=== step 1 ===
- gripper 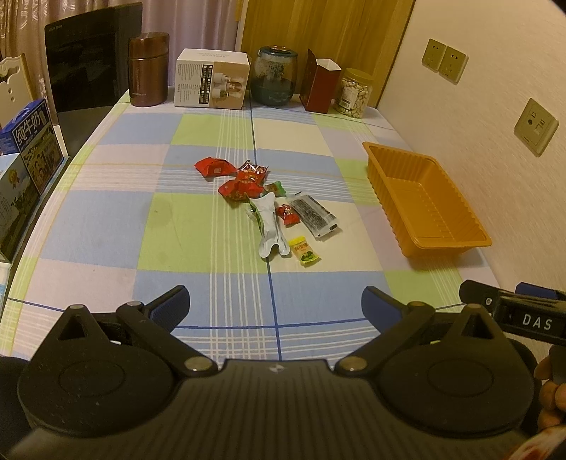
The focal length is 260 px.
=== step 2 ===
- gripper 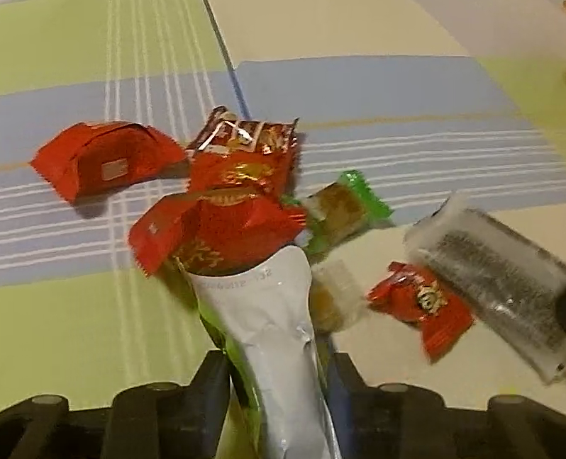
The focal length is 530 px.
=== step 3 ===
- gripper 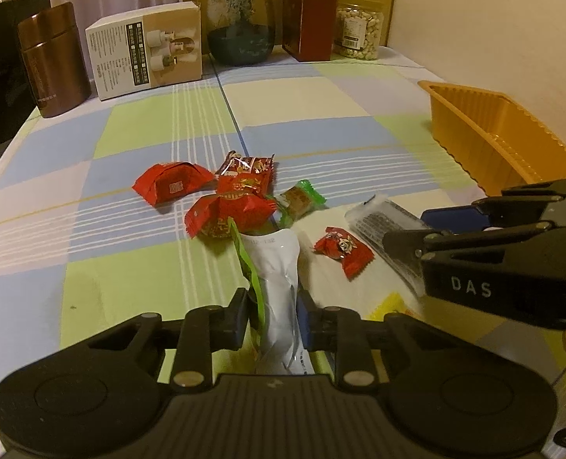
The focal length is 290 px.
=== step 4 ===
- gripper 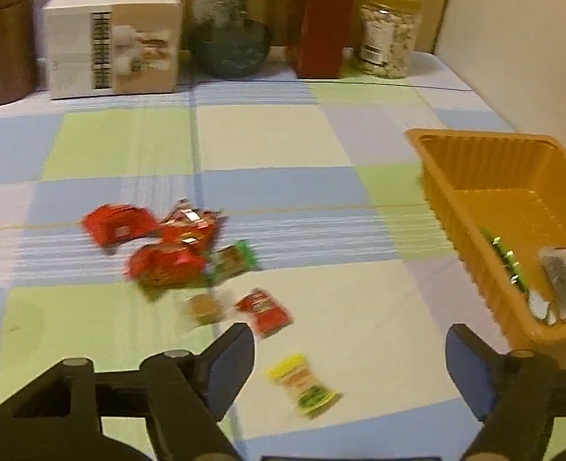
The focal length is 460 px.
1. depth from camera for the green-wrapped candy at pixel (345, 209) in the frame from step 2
22.8 cm
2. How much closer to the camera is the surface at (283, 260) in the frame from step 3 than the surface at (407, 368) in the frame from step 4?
16.5 cm
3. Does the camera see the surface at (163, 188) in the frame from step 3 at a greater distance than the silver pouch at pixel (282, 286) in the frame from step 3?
Yes
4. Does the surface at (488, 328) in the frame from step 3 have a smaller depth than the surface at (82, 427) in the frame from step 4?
No
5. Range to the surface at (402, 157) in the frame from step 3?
29.8 cm
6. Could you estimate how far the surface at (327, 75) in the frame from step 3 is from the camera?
44.8 cm
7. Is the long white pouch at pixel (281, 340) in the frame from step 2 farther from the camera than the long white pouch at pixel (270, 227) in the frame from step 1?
No
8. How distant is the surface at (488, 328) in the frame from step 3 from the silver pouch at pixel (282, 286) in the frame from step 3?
16.3 cm
